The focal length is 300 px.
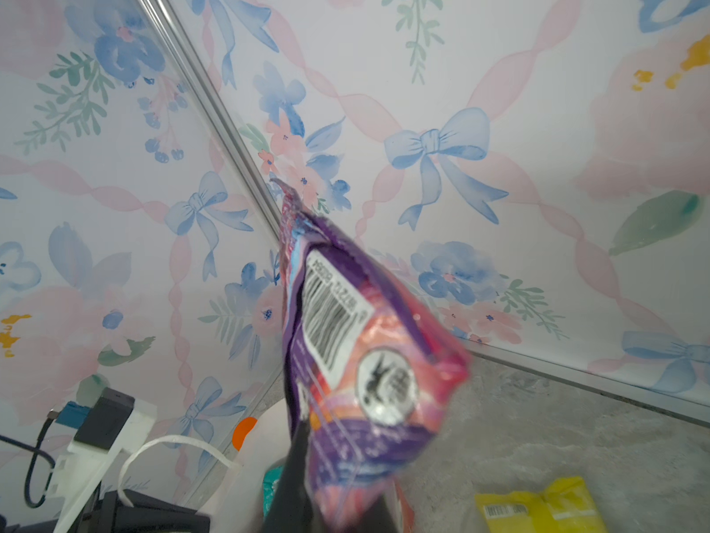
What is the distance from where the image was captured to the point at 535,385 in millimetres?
508

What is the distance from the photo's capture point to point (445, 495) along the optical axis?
440mm

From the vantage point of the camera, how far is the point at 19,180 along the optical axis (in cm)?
36.8

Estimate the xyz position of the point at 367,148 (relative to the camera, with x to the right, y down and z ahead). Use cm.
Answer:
(1.6, -17.3, 47.0)

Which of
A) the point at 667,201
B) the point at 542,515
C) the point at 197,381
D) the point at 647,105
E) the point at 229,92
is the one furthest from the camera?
the point at 197,381

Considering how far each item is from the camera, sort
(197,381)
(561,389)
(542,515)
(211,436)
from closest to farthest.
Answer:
(542,515)
(561,389)
(197,381)
(211,436)

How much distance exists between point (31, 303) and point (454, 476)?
0.657 m

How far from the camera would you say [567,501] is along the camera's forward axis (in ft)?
1.229

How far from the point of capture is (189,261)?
0.569m

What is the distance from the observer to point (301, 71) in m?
0.443

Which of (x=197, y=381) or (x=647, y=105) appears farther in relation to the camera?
(x=197, y=381)

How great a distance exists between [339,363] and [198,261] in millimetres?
608

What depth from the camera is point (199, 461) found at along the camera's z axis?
2.051 ft

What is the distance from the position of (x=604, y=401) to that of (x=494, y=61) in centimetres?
46.1

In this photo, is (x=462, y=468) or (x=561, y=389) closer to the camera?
(x=462, y=468)

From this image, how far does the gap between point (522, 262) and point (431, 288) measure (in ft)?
0.574

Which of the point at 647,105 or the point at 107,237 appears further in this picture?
the point at 107,237

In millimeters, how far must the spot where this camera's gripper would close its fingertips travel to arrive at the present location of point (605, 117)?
378

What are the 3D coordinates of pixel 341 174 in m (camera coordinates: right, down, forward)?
(-0.027, -0.153, 0.530)

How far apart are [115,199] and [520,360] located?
73.7 cm

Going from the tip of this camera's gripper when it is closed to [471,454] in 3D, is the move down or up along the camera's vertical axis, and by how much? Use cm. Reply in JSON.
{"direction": "down", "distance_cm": 21.5}

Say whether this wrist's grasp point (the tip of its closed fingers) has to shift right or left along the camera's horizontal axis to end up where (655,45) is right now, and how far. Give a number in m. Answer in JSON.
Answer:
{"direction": "right", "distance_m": 0.253}

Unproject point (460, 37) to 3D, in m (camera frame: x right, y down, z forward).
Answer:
(0.110, -0.227, 0.327)

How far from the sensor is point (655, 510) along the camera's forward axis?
14.86 inches

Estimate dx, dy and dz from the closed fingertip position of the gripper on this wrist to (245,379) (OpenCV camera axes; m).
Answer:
(-0.260, 0.206, 0.610)

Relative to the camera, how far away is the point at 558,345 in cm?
51.5

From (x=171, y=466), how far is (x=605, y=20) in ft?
2.875
